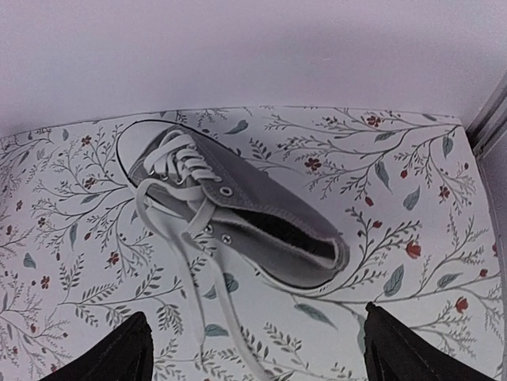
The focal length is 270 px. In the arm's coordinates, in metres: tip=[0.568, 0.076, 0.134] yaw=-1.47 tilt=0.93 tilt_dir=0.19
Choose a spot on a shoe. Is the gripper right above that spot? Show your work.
Shoe: at (180, 172)
Where the gripper would land: (276, 323)
Gap right in the image ~ -0.065 m
Gap up in the image ~ 0.110 m
Image right, in the arm's axes = (cos(yaw), sin(yaw)) = (cos(-1.47), sin(-1.47)) = (0.101, -0.995)
Image up, in the arm's axes = (-sin(yaw), cos(yaw)) = (0.995, 0.101)
Move = gap right * image right + gap up * image up = -0.065 * (0.101, -0.995) + 0.110 * (0.995, 0.101) = (0.103, 0.076) m
Goal = tip + move = (0.568, 0.076) + (0.103, 0.076) = (0.671, 0.152) m
Distance to move = sqrt(0.103**2 + 0.076**2) = 0.128 m
Lined up (within 0.02 m)? 0.128 >= 0.02, so no
